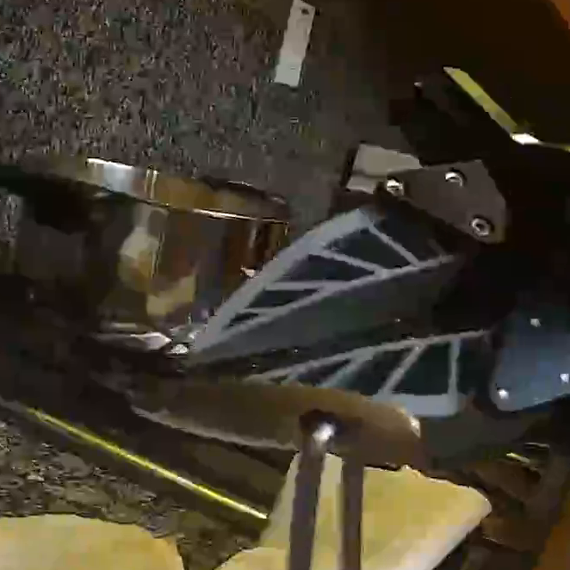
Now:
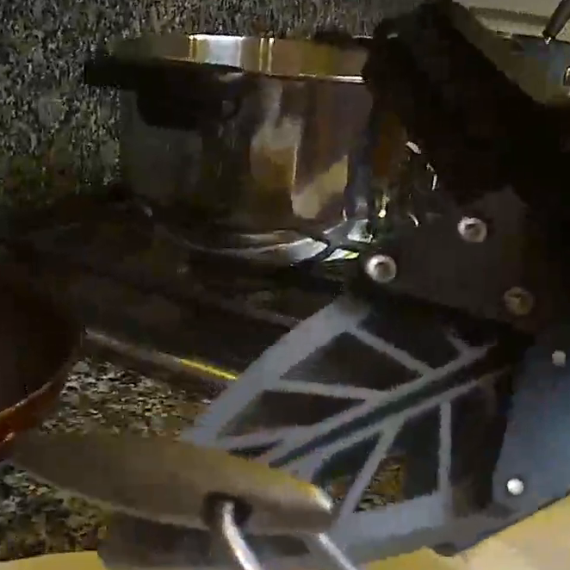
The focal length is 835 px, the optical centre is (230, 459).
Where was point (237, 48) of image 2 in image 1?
[127, 177]
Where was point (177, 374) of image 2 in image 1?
[29, 422]
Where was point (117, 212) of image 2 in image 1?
[7, 291]
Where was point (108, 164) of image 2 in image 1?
[10, 253]
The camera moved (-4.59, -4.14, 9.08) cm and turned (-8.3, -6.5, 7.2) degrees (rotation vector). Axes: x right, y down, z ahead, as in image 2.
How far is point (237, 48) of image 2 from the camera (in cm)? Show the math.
In image 1: (127, 177)
Lens distortion: too large to triangulate
Depth ≈ 54.0 cm
